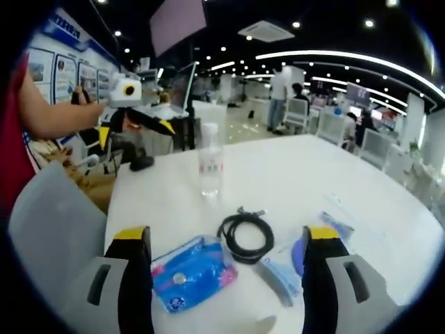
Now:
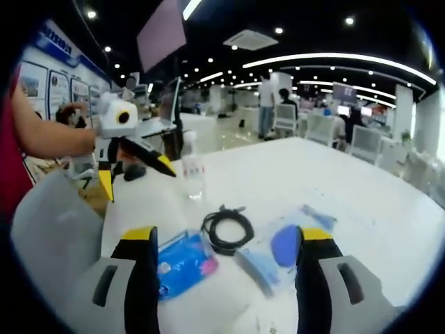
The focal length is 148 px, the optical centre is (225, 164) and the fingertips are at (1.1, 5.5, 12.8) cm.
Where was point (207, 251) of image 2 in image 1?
[226, 260]
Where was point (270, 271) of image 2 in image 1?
[291, 283]
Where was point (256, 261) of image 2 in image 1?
[278, 272]
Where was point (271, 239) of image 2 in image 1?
[292, 248]
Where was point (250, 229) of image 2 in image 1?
[271, 236]
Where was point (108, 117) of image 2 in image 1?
[115, 91]
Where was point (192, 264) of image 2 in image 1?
[210, 273]
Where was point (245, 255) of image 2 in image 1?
[266, 265]
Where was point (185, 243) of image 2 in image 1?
[202, 250]
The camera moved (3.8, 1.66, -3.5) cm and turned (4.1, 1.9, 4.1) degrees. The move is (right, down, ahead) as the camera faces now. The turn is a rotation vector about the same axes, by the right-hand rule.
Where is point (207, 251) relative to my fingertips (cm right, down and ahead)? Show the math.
Same point in image 1: (226, 260)
Lens distortion: too large to triangulate
Estimated depth ≈ 21.5 cm
Right of the camera ≈ -3.0 cm
Down from the camera ≈ 14.6 cm
From the fingertips = (right, down, depth) - fingertips = (-3.0, 14.6, 21.5) - (1.1, 5.5, 12.8) = (-4.1, 9.1, 8.7) cm
Would closing now pinch that exact spot? no
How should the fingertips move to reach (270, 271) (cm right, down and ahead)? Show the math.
Same point in image 1: (291, 283)
Lens distortion: too large to triangulate
Estimated depth ≈ 18.1 cm
Right of the camera ≈ 7.0 cm
Down from the camera ≈ 17.0 cm
From the fingertips = (right, down, depth) - fingertips = (7.0, 17.0, 18.1) - (1.1, 5.5, 12.8) = (5.9, 11.5, 5.3) cm
Would closing now pinch that exact spot? no
